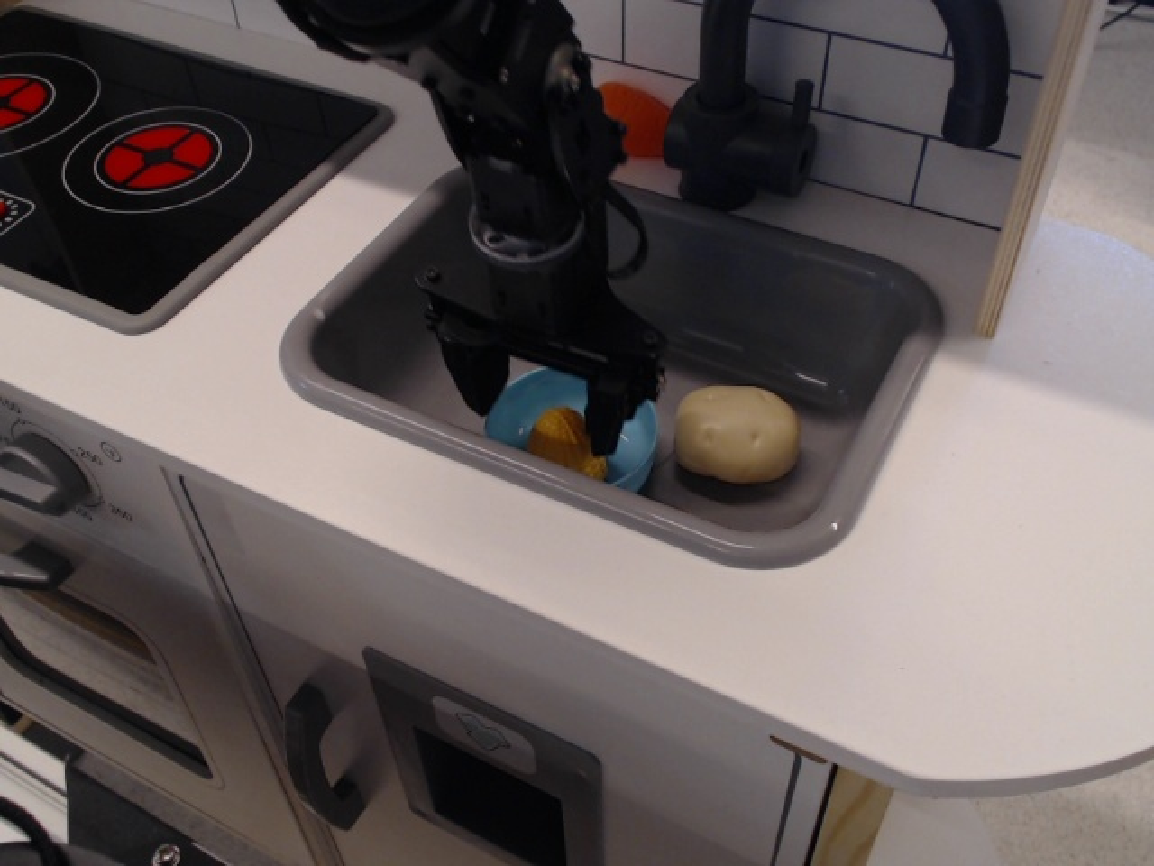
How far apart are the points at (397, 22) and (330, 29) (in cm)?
2.3
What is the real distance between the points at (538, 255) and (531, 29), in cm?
8.6
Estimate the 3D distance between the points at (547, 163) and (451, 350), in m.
0.11
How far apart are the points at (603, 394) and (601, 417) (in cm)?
1.5
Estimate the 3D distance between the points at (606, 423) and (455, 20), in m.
0.20
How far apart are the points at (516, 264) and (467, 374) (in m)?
0.09
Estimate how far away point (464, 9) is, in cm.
25.9
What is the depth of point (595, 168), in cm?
36.5
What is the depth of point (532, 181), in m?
0.35
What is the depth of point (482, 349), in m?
0.45
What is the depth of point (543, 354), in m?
0.43
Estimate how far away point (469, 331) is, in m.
0.44
